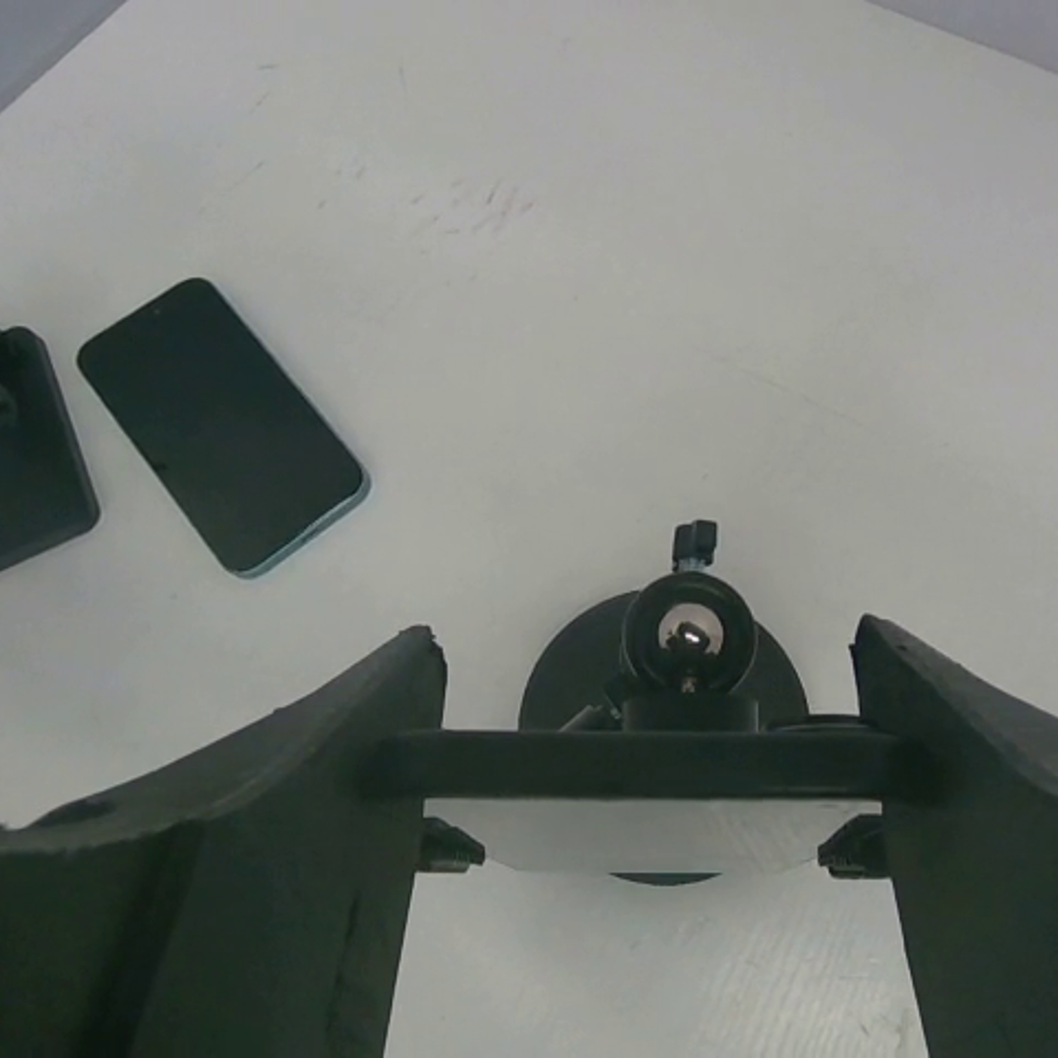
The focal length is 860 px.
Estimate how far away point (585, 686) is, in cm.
33.6
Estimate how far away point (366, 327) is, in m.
0.406
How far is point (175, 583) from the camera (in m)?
0.359
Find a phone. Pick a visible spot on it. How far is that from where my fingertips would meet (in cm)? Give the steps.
Where the fingertips would meet: at (651, 642), depth ≈ 14.9 cm
Phone: at (252, 463), depth ≈ 37.1 cm
Ahead = object depth − fingertip depth = 37.1 − 14.9 = 22.2 cm
Right of the fingertips ≈ -17.5 cm
Down from the fingertips ≈ -5.1 cm
Distance = √(ahead² + right² + down²) = √(22.2² + (-17.5)² + (-5.1)²) = 28.7 cm
